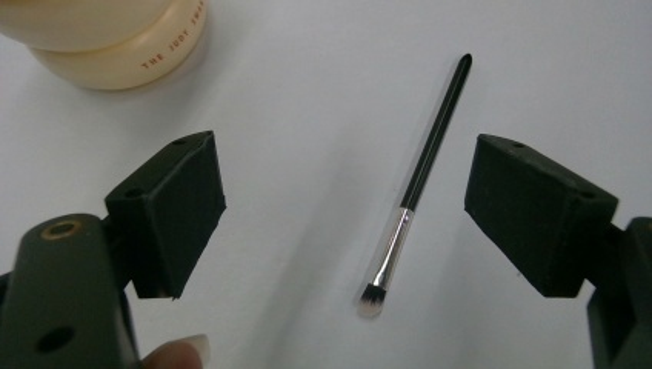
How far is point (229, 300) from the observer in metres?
0.16

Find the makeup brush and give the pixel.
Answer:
(419, 188)

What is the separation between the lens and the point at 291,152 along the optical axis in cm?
18.3

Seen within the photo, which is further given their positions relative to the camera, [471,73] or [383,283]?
[471,73]

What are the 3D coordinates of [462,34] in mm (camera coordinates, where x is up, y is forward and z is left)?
(93, 206, -84)

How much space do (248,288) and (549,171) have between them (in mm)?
134

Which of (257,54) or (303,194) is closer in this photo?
(303,194)

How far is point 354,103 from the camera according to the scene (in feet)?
0.63

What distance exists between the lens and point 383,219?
170 mm

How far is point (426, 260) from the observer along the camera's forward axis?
163mm

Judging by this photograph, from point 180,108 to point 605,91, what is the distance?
0.25 metres

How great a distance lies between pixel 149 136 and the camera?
189 mm

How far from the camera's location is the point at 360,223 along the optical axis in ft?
0.56

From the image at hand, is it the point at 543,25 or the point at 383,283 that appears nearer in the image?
the point at 383,283

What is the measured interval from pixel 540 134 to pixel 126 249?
0.20 meters

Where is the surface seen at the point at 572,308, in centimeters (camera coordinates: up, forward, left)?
(-5.8, 15.5, -11.5)

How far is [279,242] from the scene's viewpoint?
0.551ft

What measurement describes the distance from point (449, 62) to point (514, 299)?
0.444ft
